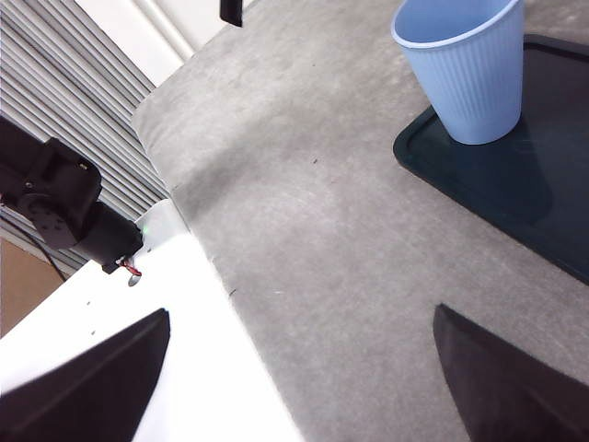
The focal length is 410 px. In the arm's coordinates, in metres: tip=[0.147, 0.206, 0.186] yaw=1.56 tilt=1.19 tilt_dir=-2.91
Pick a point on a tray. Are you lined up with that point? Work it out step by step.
Tray: at (525, 181)
Spot straight below the gripper: below the image
Error right in the image ≈ 0.092 m
Error up in the image ≈ 0.159 m
Image right, in the arm's axes = (cos(yaw), sin(yaw)) = (cos(1.56), sin(1.56)) = (0.011, 1.000)
Image up, in the arm's axes = (-sin(yaw), cos(yaw)) = (-1.000, 0.011)
Move = error right × image right + error up × image up = 0.092 × (0.011, 1.000) + 0.159 × (-1.000, 0.011) = (-0.158, 0.094) m
New position = tip + move = (0.147, 0.206) + (-0.158, 0.094) = (-0.011, 0.300) m
Length of the move = √((-0.158)² + 0.094²) = 0.184 m
Lined up (within 0.02 m)? 0.184 ≥ 0.02, so no
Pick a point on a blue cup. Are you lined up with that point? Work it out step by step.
Blue cup: at (463, 45)
Spot straight below the gripper: below the image
Error right in the image ≈ 0.083 m
Error up in the image ≈ 0.186 m
Image right, in the arm's axes = (cos(yaw), sin(yaw)) = (cos(1.56), sin(1.56)) = (0.011, 1.000)
Image up, in the arm's axes = (-sin(yaw), cos(yaw)) = (-1.000, 0.011)
Move = error right × image right + error up × image up = 0.083 × (0.011, 1.000) + 0.186 × (-1.000, 0.011) = (-0.185, 0.085) m
New position = tip + move = (0.147, 0.206) + (-0.185, 0.085) = (-0.038, 0.291) m
Length of the move = √((-0.185)² + 0.085²) = 0.204 m
Lined up (within 0.02 m)? 0.204 ≥ 0.02, so no
